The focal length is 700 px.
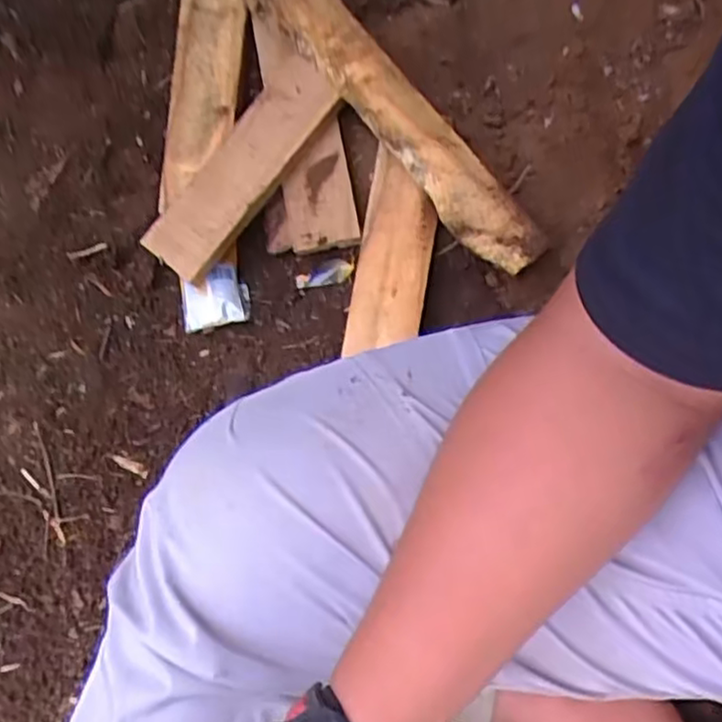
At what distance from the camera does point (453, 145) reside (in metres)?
0.570

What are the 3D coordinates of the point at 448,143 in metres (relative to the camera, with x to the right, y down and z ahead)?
(0.071, -0.177, 0.570)

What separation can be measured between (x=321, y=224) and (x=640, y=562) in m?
0.377

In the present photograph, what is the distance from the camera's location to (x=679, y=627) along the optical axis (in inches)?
15.25

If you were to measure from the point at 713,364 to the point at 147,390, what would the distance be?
0.474m

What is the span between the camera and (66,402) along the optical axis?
0.622 m

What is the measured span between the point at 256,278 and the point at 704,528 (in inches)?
16.94

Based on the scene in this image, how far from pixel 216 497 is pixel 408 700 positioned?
0.152 meters

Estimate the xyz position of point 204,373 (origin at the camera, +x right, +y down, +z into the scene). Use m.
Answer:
(-0.141, 0.011, 0.632)

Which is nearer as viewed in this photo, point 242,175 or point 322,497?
point 322,497

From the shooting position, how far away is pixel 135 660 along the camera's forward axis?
16.13 inches

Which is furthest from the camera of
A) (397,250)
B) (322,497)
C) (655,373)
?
(397,250)

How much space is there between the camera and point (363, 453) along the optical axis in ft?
1.250

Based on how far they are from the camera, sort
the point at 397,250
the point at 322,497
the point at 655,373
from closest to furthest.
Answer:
1. the point at 655,373
2. the point at 322,497
3. the point at 397,250

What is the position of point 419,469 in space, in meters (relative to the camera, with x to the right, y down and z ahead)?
(0.032, 0.059, 0.380)

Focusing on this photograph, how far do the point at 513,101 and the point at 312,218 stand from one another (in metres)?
0.217

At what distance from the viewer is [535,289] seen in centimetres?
59.1

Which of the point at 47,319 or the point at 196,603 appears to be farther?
the point at 47,319

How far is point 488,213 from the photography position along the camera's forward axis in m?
0.556

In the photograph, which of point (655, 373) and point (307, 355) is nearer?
point (655, 373)

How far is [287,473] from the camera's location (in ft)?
1.241

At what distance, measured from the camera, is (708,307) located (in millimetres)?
297

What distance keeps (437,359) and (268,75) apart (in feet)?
1.200
